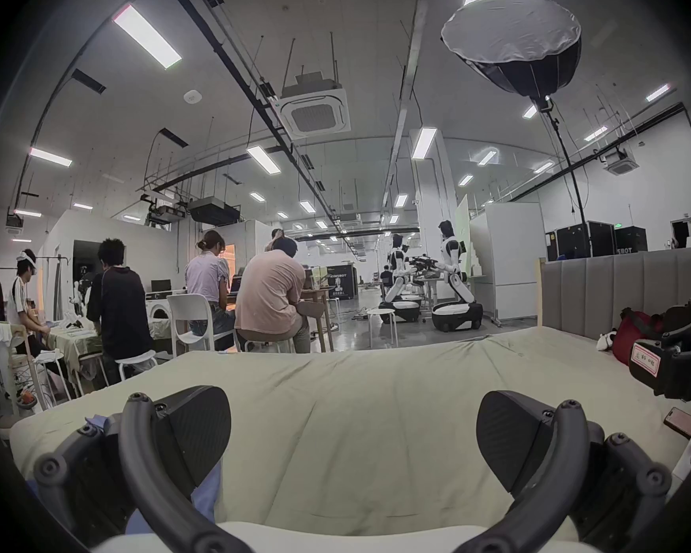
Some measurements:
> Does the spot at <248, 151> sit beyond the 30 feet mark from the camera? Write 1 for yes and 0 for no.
0
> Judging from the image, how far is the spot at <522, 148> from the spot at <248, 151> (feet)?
27.1 feet
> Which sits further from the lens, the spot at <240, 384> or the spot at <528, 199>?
the spot at <528, 199>
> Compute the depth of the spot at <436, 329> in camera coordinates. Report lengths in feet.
9.8 feet
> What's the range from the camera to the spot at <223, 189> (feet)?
22.1 feet
